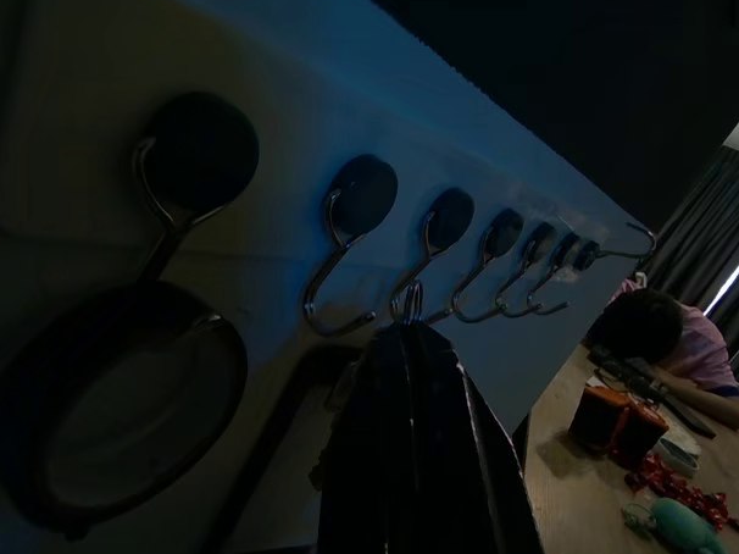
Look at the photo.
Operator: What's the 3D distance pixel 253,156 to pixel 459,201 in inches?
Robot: 2.6 in
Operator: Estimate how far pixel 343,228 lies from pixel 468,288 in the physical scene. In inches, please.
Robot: 3.1 in
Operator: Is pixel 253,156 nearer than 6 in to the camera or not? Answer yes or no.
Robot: yes
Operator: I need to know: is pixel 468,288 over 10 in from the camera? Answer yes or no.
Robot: no
